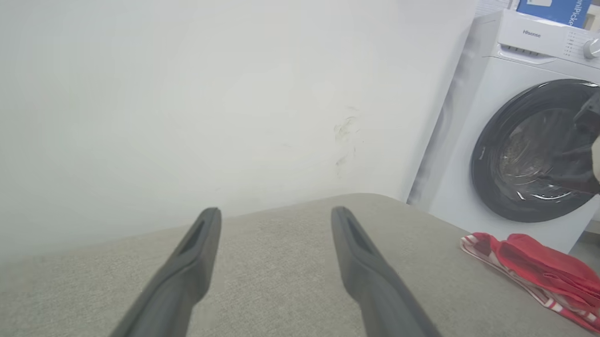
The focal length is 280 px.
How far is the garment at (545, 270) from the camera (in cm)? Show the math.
Actual size ~ 6.7 cm
Edges: (530, 294), (559, 251)
Size in the image = sqrt((559 - 530)**2 + (294 - 251)**2) = 52 px
Depth = focal length * actual size / size in the image = 280 * 6.7 / 52 = 36.1 cm
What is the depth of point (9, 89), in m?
0.322
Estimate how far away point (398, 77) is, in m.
0.799
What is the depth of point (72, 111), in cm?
37.2
